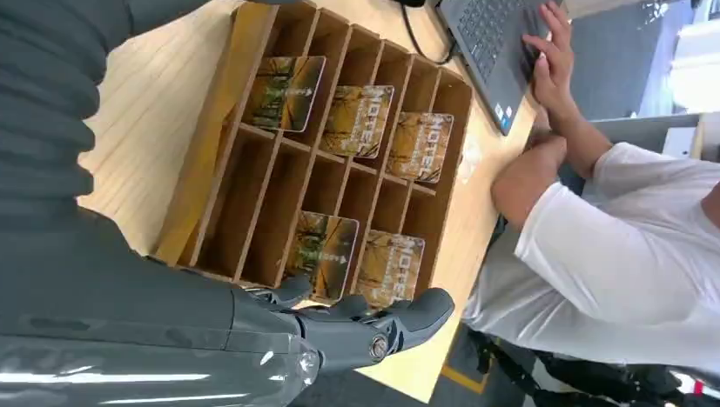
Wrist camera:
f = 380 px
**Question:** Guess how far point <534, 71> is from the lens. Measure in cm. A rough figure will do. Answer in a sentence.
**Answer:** Point <534, 71> has a depth from the camera of 61 centimetres.

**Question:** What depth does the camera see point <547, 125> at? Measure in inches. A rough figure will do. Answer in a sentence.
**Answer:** The camera is separated from point <547, 125> by 25 inches.

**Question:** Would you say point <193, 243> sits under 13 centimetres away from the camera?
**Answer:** No.

